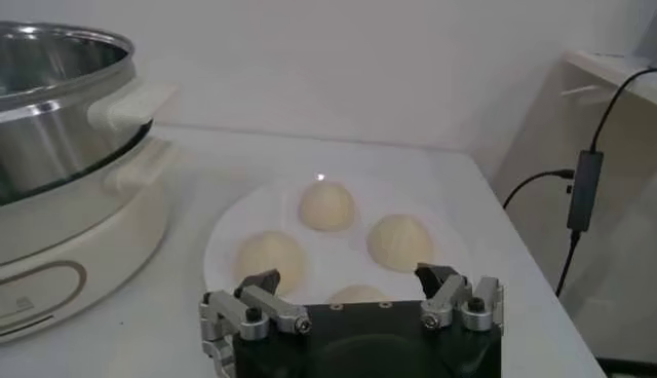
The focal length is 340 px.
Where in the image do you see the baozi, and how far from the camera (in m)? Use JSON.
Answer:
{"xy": [326, 205], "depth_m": 0.490}

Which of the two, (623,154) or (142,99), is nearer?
(142,99)

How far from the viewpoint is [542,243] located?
0.724 metres

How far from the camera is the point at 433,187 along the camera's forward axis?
0.586 metres

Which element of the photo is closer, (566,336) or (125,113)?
(125,113)

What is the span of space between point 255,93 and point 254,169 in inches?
6.60

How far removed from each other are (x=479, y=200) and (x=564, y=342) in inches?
10.18

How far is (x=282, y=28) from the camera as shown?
0.584 m

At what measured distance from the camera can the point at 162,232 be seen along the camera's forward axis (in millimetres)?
425

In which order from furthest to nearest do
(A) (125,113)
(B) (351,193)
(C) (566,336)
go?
1. (B) (351,193)
2. (C) (566,336)
3. (A) (125,113)

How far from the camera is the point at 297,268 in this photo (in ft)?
1.292

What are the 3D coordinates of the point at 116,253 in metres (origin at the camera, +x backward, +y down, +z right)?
(-0.356, 0.061, -0.228)

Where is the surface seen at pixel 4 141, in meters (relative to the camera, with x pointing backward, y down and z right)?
(-0.239, -0.039, -0.232)

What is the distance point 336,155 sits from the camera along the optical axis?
65.5 centimetres

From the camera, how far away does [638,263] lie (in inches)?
26.45

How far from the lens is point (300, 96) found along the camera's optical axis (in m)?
0.655

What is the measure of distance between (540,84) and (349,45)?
36.5cm

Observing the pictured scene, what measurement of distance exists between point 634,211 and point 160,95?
78.8 centimetres
